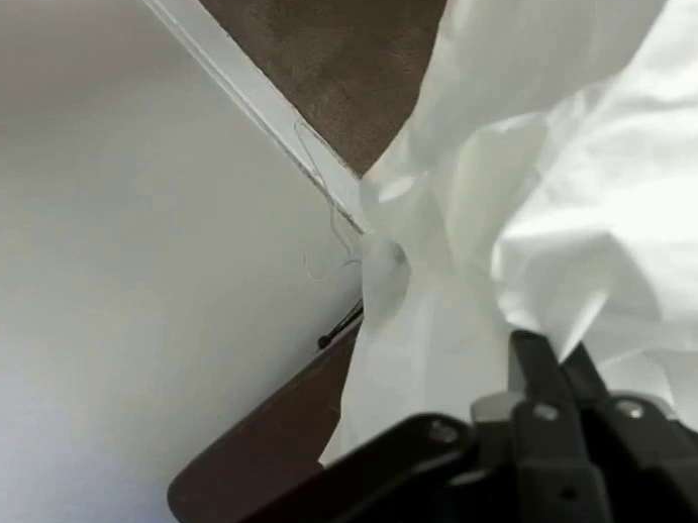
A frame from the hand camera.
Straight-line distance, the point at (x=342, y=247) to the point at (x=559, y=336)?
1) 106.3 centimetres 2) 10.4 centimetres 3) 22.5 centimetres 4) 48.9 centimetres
1
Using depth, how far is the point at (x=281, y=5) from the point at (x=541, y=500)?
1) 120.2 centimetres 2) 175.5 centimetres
1
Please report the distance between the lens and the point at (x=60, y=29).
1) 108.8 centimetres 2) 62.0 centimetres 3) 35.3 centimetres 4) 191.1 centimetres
1
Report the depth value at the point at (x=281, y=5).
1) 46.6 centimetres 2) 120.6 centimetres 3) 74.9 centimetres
2
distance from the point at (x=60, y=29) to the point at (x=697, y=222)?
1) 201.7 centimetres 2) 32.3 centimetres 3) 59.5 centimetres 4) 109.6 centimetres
4
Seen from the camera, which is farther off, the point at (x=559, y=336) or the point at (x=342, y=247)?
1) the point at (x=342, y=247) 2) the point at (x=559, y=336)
1
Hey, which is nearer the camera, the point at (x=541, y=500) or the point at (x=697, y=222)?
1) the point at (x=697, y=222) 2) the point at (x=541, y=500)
2
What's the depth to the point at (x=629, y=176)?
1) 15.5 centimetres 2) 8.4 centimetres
1
